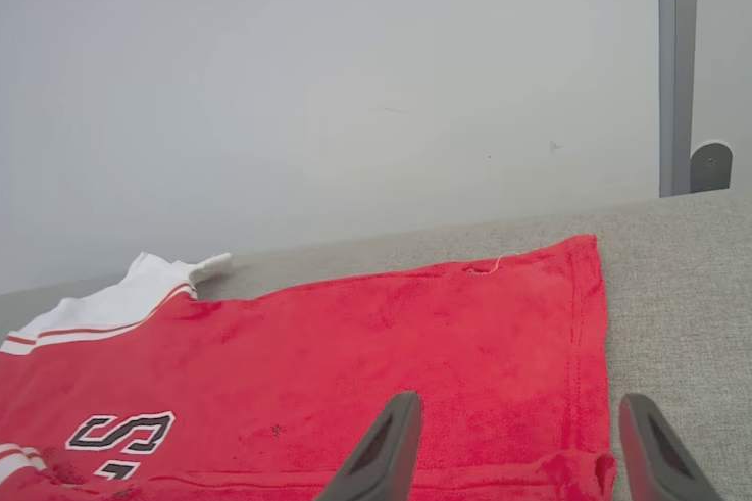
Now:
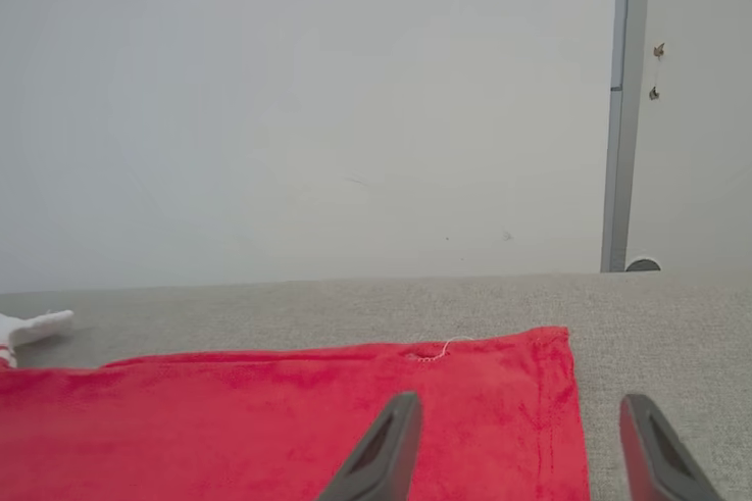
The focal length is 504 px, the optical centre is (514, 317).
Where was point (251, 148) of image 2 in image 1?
[280, 96]
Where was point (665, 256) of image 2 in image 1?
[734, 138]
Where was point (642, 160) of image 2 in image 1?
[704, 40]
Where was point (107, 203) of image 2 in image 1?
[163, 168]
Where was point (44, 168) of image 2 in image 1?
[99, 143]
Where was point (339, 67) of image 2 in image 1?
out of view
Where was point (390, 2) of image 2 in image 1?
out of view
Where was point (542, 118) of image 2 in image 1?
[579, 18]
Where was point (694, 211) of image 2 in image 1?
out of view
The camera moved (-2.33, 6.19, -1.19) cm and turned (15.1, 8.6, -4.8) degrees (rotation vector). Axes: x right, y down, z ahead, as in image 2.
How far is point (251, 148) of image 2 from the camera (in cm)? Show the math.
Same point in image 1: (280, 96)
Lens distortion: small
Corrected for the turn = (280, 96) rotated by (-15.1, -8.6, 4.8) degrees = (220, 209)
Shift in y = 209 - 148 = 61 px
Pixels from centre = 209 - 317 = -108 px
Depth = (focal length * move down - pixels from centre * move ahead) / shift = (504 * 6.19 - (-108) * (-1.19)) / 61 = (3119.76 - 128.52) / 61 = 2991.24 / 61 = 49.0 cm
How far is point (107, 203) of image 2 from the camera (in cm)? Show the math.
Same point in image 1: (163, 168)
Lens distortion: too large to triangulate
Depth ~ 52.4 cm
